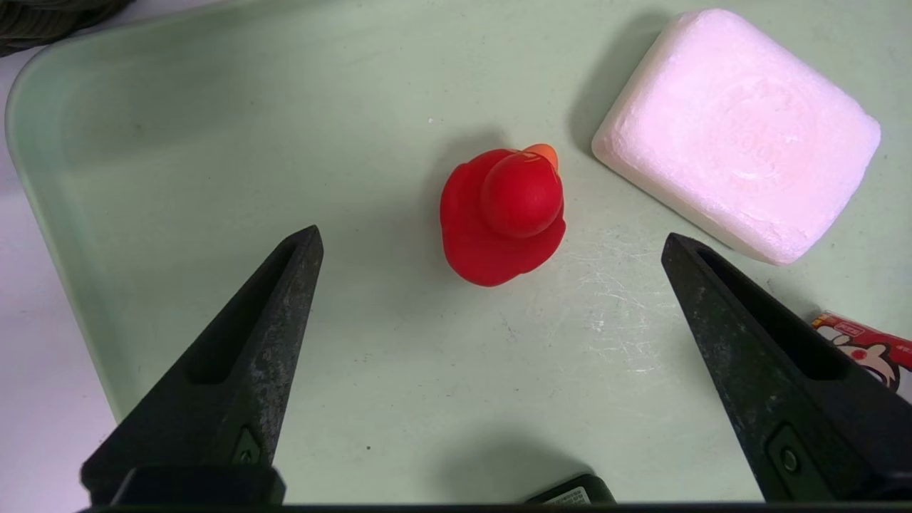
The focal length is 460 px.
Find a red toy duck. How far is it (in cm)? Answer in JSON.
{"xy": [503, 218], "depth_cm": 14.6}
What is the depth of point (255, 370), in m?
0.079
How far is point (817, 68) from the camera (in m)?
0.178
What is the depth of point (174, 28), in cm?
16.7
